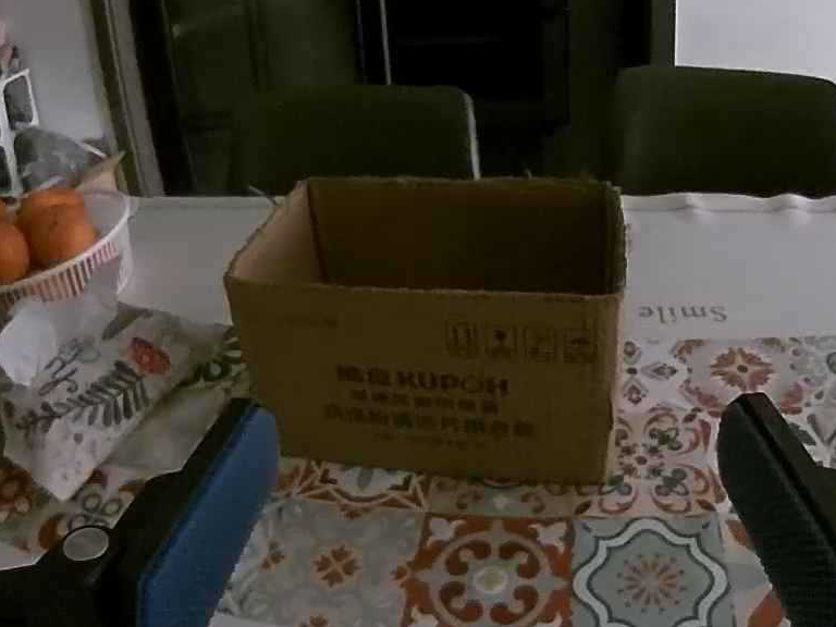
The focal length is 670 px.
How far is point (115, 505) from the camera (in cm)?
38.7
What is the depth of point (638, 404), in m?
0.476
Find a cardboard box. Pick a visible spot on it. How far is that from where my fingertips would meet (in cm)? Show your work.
Where the fingertips would meet: pixel (499, 410), depth ≈ 12.9 cm
Cardboard box: pixel (415, 322), depth ≈ 36.3 cm
Ahead = object depth − fingertip depth = 36.3 − 12.9 = 23.4 cm
Right of the fingertips ≈ -4.4 cm
Down from the fingertips ≈ 1.6 cm
Total distance = √(ahead² + right² + down²) = √(23.4² + (-4.4)² + 1.6²) = 23.9 cm
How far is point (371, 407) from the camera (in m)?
0.397
